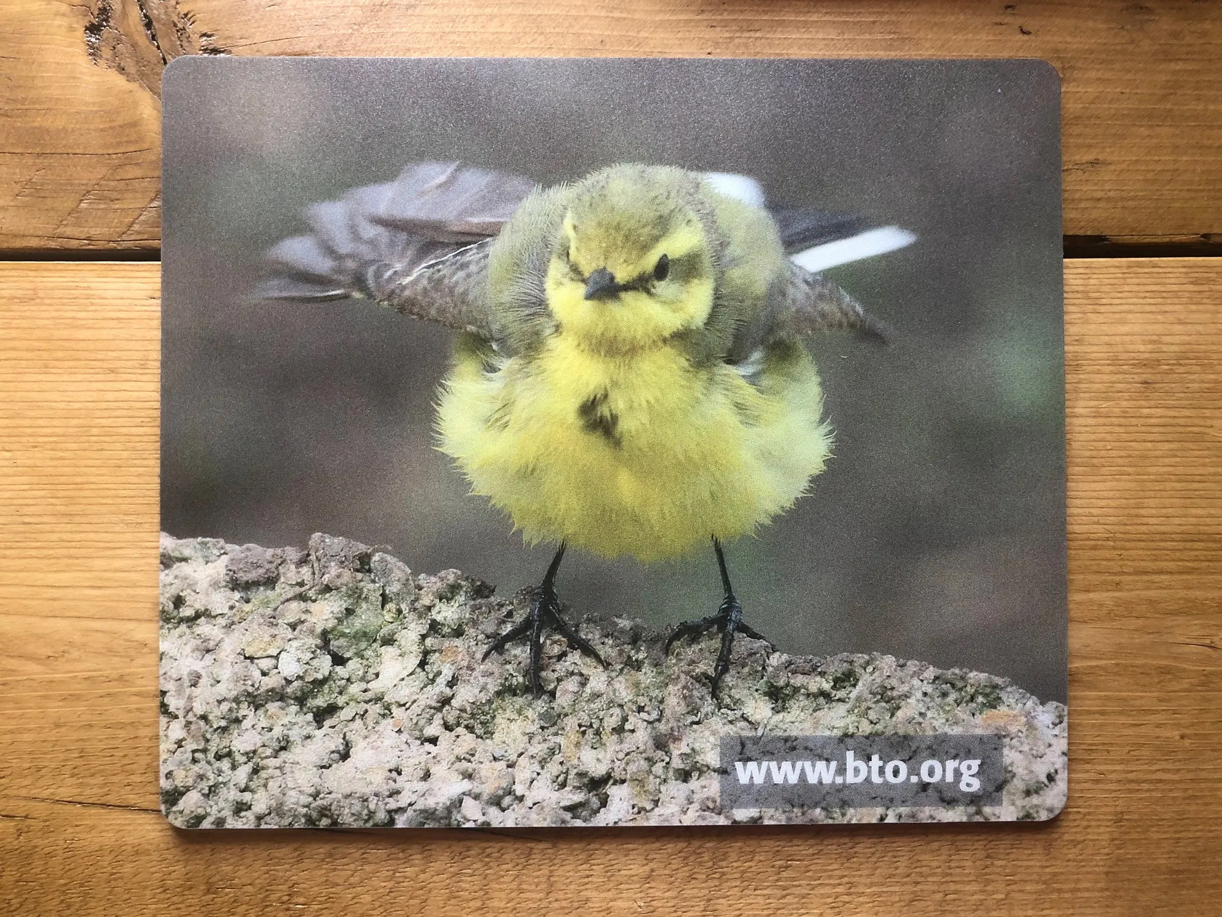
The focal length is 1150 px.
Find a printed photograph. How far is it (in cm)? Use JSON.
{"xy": [612, 441], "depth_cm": 29.1}
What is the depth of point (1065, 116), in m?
0.305
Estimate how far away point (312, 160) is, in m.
0.298
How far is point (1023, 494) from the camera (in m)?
0.304
